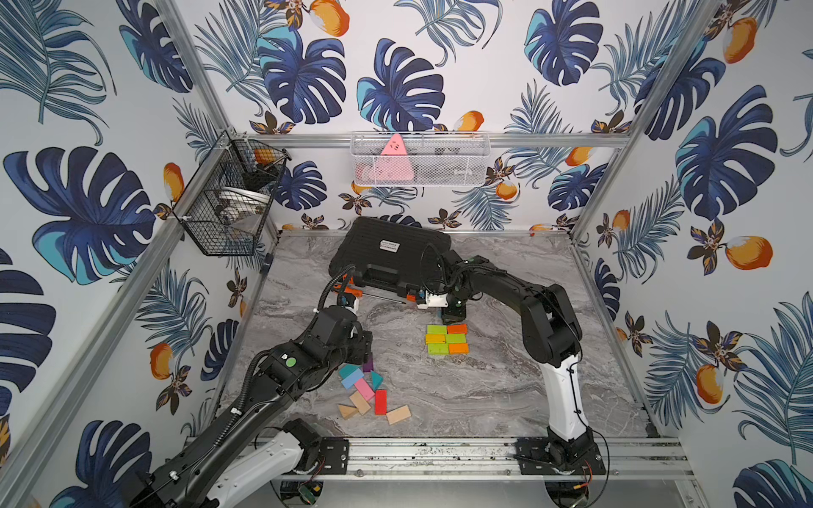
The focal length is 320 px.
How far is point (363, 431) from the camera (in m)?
0.802
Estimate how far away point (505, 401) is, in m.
0.852
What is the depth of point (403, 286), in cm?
100.0
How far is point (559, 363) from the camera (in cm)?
58.9
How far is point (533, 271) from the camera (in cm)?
112.9
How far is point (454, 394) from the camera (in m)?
0.862
